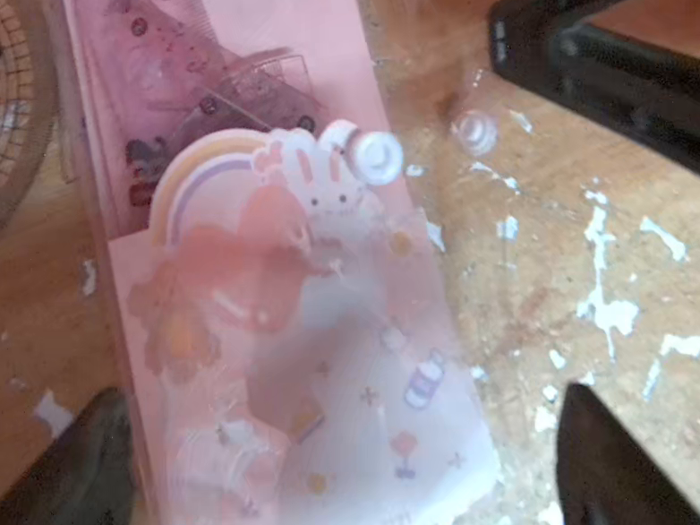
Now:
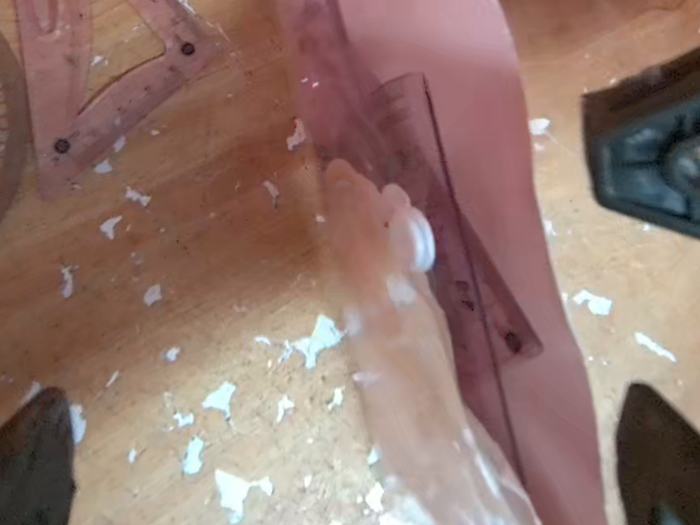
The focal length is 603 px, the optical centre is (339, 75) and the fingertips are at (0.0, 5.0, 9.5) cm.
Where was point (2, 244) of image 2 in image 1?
[21, 228]
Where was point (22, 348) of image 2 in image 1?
[37, 350]
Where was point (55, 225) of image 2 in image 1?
[78, 210]
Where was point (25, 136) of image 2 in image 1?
[51, 108]
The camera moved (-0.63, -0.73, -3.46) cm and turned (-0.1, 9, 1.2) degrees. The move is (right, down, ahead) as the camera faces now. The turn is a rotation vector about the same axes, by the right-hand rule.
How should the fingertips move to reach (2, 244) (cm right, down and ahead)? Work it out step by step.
In image 1: (21, 228)
Lens distortion: small
Without the rotation = (21, 228) rotated by (0.1, -9, -1.2) degrees = (-108, 251)
Parallax in x = -108 − 2 = -110 px
Pixels from centre = -108 − 339 = -447 px
Depth = (focal length × move right − pixels from centre × move ahead) ÷ parallax = (603 × (-0.63) − (-447) × (-3.46)) ÷ (-110) = (-379.89 − 1546.62) ÷ (-110) = -1926.51 ÷ (-110) = 17.5 cm
Right of the camera ≈ -9.8 cm
Down from the camera ≈ 4.6 cm
From the fingertips = (right, down, depth) − fingertips = (-9.8, 4.6, 17.5) − (0.0, 5.0, 9.5) = (-9.8, -0.4, 8.0) cm
Between the fingers? no
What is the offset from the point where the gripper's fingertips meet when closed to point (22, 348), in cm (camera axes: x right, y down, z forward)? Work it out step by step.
In image 1: (37, 350)
Lens distortion: small
Without the rotation = (37, 350) rotated by (0.1, -9, -1.2) degrees = (-86, 384)
Parallax in x = -86 − 22 = -108 px
Pixels from centre = -86 − 339 = -425 px
Depth = (focal length × move right − pixels from centre × move ahead) ÷ parallax = (603 × (-0.63) − (-425) × (-3.46)) ÷ (-108) = (-379.89 − 1470.5) ÷ (-108) = -1850.39 ÷ (-108) = 17.1 cm
Right of the camera ≈ -9.0 cm
Down from the camera ≈ 7.3 cm
From the fingertips = (right, down, depth) − fingertips = (-9.0, 7.3, 17.1) − (0.0, 5.0, 9.5) = (-9.0, 2.3, 7.6) cm
Between the fingers? no
